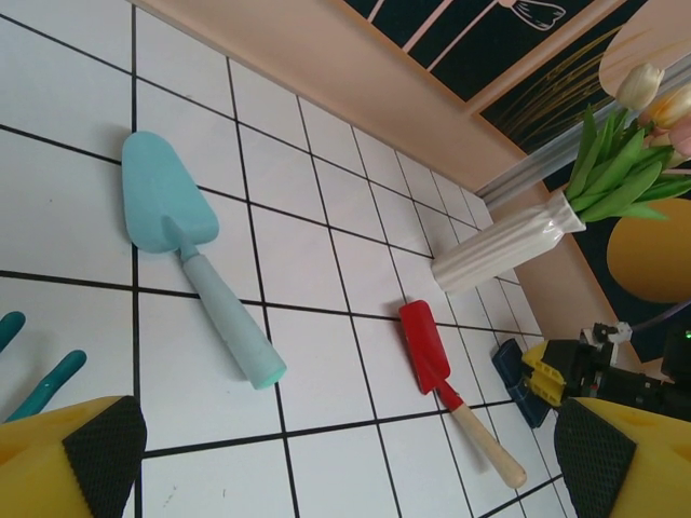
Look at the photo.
If someone wants the gripper to back off from the wooden handle, which way, left or right, should they move it in the camera's view?

left

Pushing a blind up over this picture from the bottom, which disappears first: the red toy shovel or the wooden handle?

the wooden handle

If you spun the picture half a turn, which of the wooden handle or the red toy shovel would sit higher in the frame?

the wooden handle

